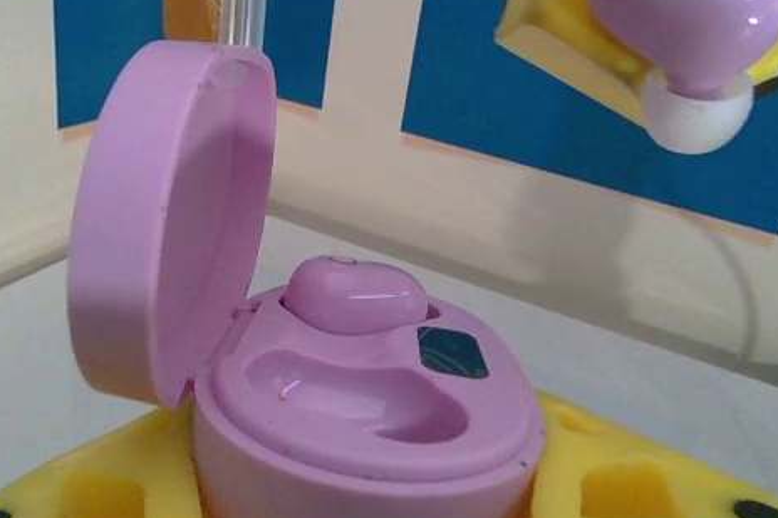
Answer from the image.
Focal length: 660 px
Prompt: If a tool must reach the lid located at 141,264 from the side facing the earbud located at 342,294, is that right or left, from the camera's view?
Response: right

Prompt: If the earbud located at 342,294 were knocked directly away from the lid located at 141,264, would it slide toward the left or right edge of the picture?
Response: right

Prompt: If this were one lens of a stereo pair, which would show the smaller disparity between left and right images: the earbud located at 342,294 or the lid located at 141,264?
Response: the earbud

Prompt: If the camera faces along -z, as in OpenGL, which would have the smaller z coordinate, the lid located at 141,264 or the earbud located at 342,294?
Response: the earbud

